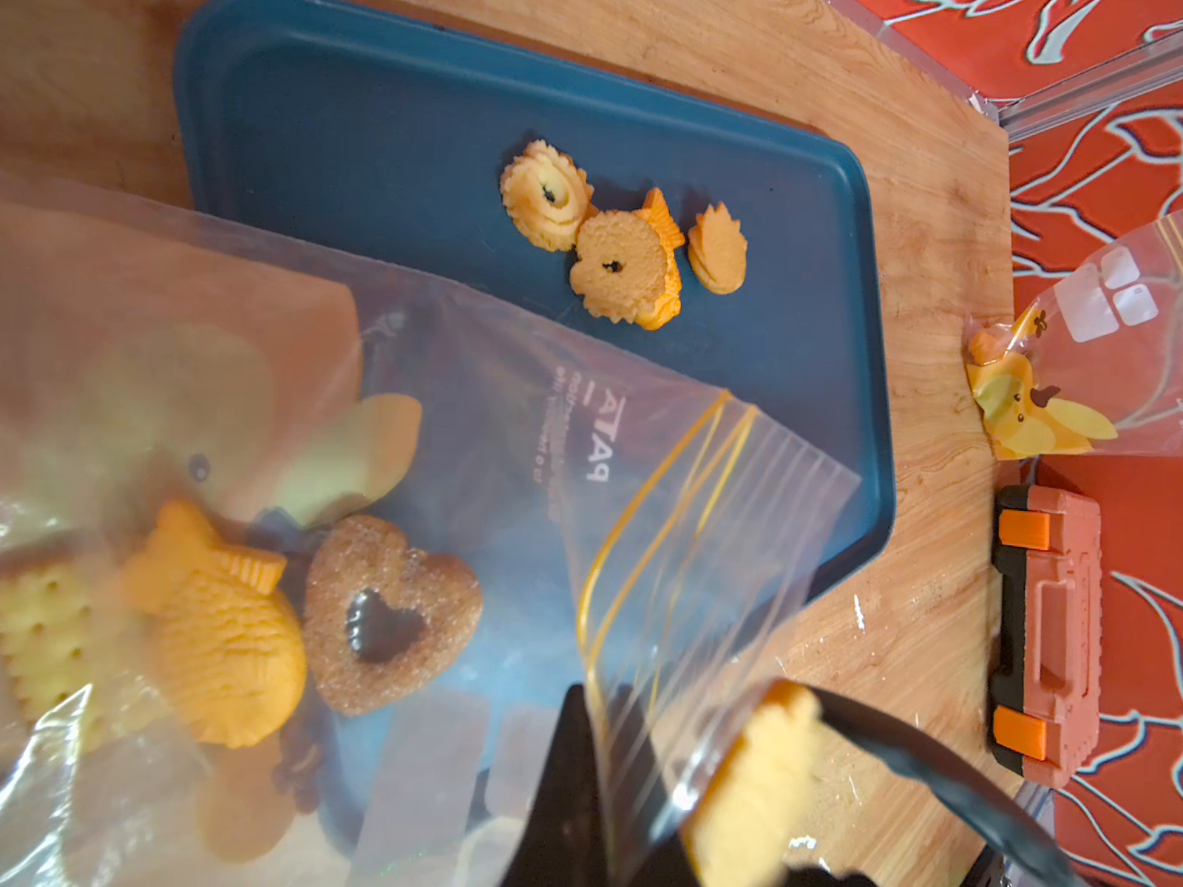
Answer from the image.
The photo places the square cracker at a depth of 115 mm.
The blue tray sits 169 mm from the camera.
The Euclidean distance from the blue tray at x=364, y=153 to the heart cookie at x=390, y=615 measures 144 mm.
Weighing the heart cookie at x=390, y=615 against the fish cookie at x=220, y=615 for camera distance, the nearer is the fish cookie.
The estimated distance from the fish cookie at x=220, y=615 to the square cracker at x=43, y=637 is 34 mm.
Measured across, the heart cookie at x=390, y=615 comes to 49 mm.
